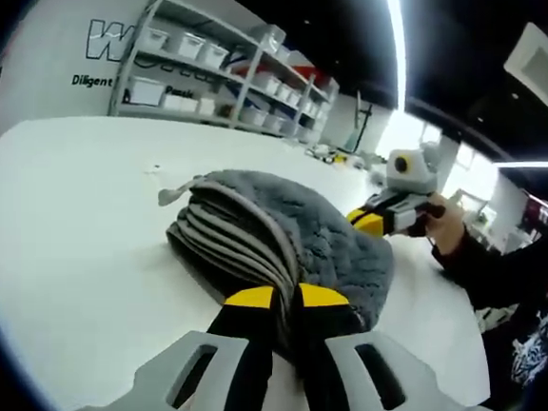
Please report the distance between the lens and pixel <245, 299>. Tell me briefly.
Approximately 100 millimeters.
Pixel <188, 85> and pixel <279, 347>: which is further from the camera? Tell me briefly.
It would be pixel <188, 85>.
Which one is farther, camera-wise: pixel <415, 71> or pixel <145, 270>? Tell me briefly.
Pixel <415, 71>, it's more distant.
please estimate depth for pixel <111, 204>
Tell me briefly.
Maybe 189 millimeters.
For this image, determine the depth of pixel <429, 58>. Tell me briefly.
Pixel <429, 58> sits about 2047 millimeters away.
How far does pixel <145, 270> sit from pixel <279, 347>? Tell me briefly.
Close to 123 millimeters.
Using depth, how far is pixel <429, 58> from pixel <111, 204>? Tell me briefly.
Best guess: 4390 millimeters.
